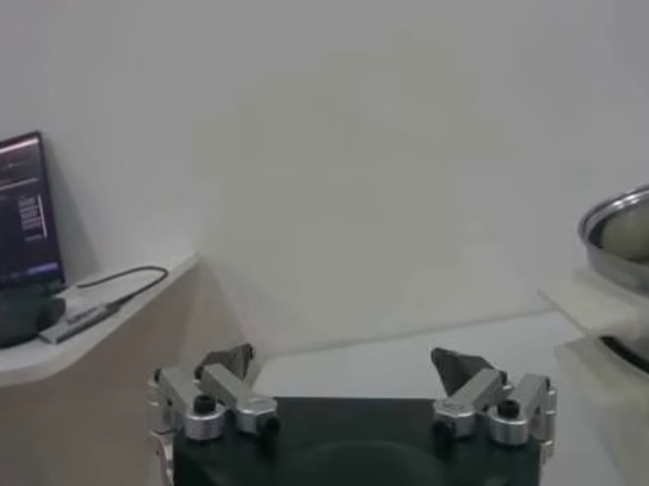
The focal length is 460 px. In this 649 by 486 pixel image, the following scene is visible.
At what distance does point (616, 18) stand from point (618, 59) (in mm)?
52

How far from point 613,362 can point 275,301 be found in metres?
0.528

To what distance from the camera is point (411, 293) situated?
72.6 centimetres

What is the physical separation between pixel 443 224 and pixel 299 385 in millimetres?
321

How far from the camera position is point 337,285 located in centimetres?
74.4

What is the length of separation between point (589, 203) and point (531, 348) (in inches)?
8.90

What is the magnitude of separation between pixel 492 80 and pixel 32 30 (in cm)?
72.5

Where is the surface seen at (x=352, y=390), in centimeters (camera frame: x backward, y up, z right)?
(-63.3, -20.2, 3.9)

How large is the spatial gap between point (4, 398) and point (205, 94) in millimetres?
718

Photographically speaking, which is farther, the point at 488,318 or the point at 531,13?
the point at 488,318

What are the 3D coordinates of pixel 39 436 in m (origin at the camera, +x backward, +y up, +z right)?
(-0.907, -0.382, -0.563)

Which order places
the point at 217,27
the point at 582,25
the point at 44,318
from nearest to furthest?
the point at 44,318 → the point at 582,25 → the point at 217,27

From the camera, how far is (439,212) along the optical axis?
0.693 metres

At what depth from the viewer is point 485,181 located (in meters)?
0.672

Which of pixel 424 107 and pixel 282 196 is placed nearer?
pixel 424 107

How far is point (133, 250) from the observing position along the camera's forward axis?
790mm

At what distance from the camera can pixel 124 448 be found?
2.895ft

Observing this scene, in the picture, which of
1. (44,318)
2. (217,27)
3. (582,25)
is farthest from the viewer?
(217,27)

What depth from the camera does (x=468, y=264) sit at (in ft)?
2.300

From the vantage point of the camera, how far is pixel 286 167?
0.718m

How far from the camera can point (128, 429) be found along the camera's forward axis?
87.1 cm

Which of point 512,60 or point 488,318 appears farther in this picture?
point 488,318

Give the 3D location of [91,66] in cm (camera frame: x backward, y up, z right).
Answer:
(-73.6, 28.3, -37.4)
